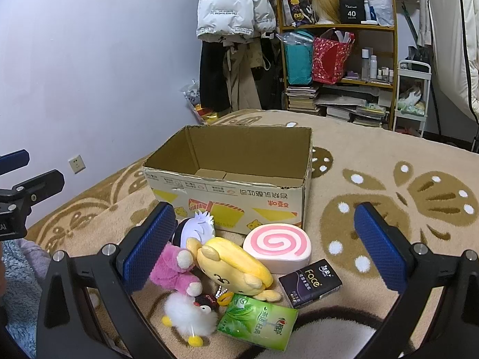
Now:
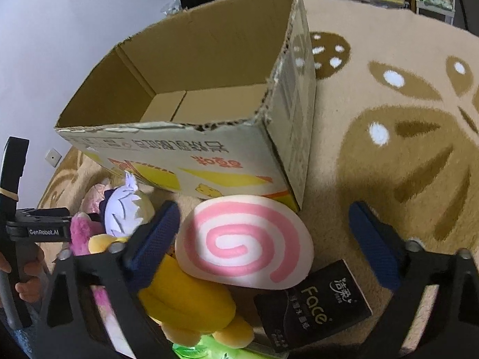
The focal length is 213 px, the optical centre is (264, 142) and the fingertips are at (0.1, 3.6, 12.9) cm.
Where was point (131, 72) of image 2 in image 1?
[189, 148]
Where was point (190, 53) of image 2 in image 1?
[240, 149]
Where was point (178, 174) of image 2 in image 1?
[245, 210]
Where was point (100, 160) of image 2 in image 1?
[175, 198]
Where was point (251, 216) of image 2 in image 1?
[285, 230]
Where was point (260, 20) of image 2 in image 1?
[288, 142]
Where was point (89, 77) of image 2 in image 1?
[167, 142]
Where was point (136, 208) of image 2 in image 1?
[212, 229]
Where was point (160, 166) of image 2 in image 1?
[234, 205]
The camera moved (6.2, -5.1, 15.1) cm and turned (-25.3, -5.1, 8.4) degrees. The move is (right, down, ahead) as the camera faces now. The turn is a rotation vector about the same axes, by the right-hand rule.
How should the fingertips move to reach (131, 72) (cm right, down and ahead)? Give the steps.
In image 1: (189, 148)
Lens distortion: too large to triangulate
Depth ≈ 24.6 cm
Right of the camera ≈ -18.8 cm
Down from the camera ≈ -9.9 cm
Offset = (right, down, depth) - fingertips = (-18.8, -9.9, 24.6) - (0.1, 3.6, 12.9) = (-18.9, -13.5, 11.7) cm
Between the fingers? no
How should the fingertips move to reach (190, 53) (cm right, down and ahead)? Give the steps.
In image 1: (240, 149)
Lens distortion: too large to triangulate
Depth ≈ 21.4 cm
Right of the camera ≈ -8.3 cm
Down from the camera ≈ -10.0 cm
Offset = (right, down, depth) - fingertips = (-8.3, -10.0, 21.4) - (0.1, 3.6, 12.9) = (-8.4, -13.6, 8.5) cm
Between the fingers? no
